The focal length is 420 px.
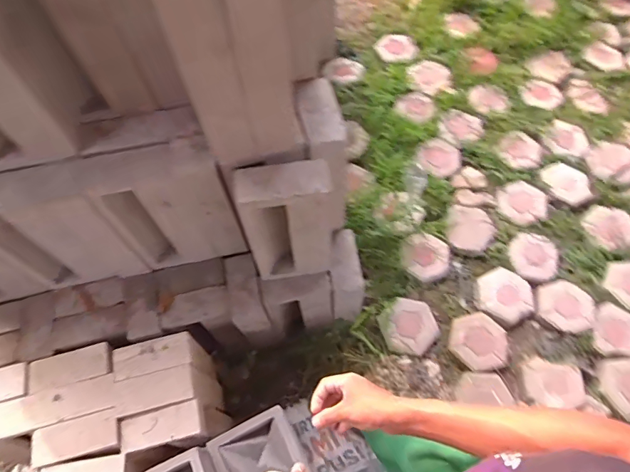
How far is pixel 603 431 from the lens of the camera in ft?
1.225

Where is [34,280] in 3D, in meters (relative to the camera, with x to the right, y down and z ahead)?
(-0.785, 0.126, 1.183)

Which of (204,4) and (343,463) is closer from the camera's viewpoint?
(204,4)

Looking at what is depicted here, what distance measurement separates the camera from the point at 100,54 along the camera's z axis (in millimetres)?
866

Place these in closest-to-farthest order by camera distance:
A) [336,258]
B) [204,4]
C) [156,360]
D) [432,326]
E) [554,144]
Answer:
[204,4]
[156,360]
[336,258]
[432,326]
[554,144]

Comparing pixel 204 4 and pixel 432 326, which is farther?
pixel 432 326

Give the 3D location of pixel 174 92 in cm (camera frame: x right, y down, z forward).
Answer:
(-31.1, -31.6, 95.7)

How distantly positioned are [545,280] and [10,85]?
168.3 centimetres

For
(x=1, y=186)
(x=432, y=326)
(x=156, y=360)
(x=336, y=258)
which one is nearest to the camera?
(x=1, y=186)

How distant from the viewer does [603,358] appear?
1.393 m

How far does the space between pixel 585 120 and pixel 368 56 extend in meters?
1.046

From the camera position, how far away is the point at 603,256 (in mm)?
1593

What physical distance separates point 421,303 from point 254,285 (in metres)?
0.657

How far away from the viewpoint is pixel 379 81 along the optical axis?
80.53 inches

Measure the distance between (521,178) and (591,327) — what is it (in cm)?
65.5

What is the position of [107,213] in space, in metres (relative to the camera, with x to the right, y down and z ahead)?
(-0.483, -0.049, 0.988)

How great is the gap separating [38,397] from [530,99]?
221.3 cm

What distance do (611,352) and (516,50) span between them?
4.702 ft

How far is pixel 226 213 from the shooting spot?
1.080 m

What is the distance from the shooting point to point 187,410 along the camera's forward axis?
106.9 cm

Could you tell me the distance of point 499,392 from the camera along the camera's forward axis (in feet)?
4.510

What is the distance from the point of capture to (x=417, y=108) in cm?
198.1

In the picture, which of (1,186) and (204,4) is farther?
(1,186)
